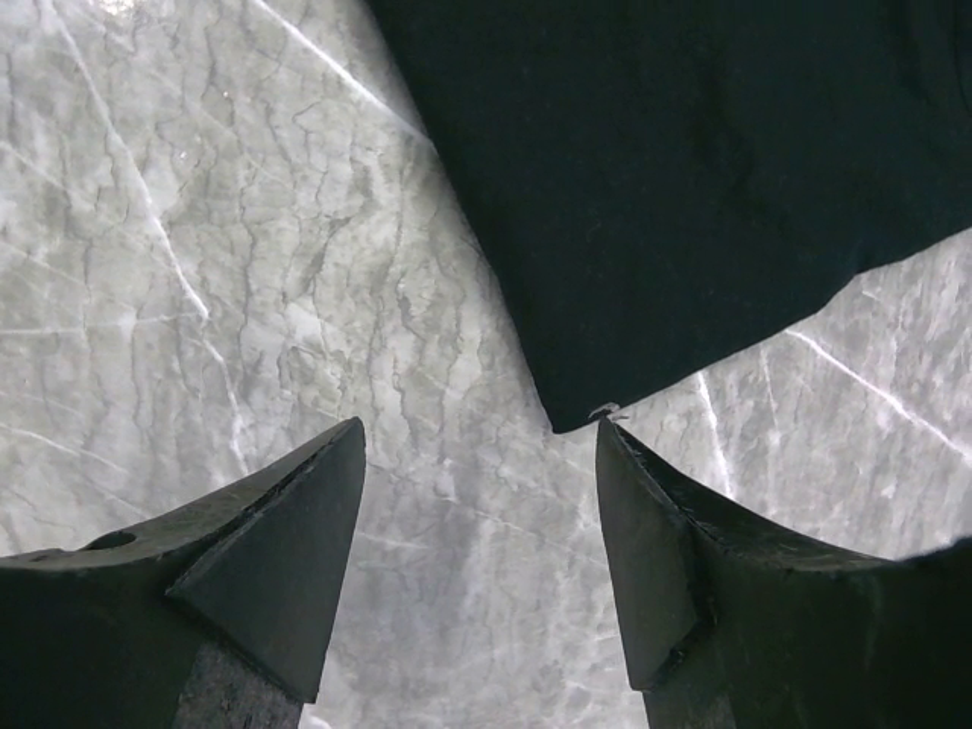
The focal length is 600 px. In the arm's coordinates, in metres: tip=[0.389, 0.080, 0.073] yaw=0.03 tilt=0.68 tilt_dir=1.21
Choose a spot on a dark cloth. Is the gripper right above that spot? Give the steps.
Dark cloth: at (676, 173)
Where the gripper would land: (431, 372)
Gap right in the image ≈ 0.085 m
Gap up in the image ≈ 0.066 m
Image right, in the arm's axes = (cos(yaw), sin(yaw)) = (cos(0.03), sin(0.03)) = (1.000, 0.030)
Image up, in the arm's axes = (-sin(yaw), cos(yaw)) = (-0.030, 1.000)
Move = gap right × image right + gap up × image up = 0.085 × (1.000, 0.030) + 0.066 × (-0.030, 1.000) = (0.083, 0.069) m
Target = tip + move = (0.389, 0.080) + (0.083, 0.069) = (0.472, 0.149) m
Length of the move = √(0.083² + 0.069²) = 0.108 m
Lined up (within 0.02 m)? 0.108 ≥ 0.02, so no
